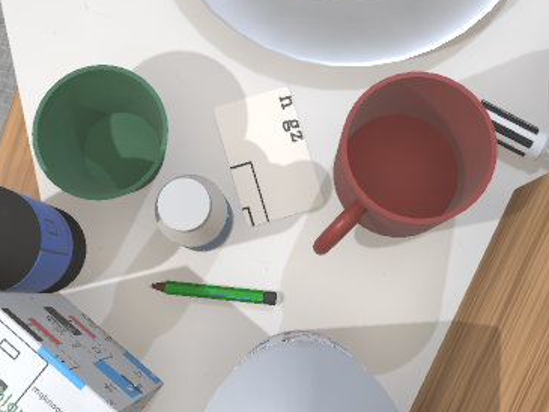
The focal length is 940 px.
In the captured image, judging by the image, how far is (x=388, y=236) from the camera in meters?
0.64

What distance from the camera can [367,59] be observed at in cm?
62.5

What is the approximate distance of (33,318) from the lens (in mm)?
508

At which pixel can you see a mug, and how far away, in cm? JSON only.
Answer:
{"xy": [411, 157], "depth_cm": 63.6}

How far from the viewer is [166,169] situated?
643 mm

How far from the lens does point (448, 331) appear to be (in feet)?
2.04

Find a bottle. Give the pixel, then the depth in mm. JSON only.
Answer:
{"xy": [194, 212], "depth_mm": 532}

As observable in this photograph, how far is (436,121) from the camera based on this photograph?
61.9cm

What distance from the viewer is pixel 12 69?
162.0cm

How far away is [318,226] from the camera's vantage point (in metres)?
0.64
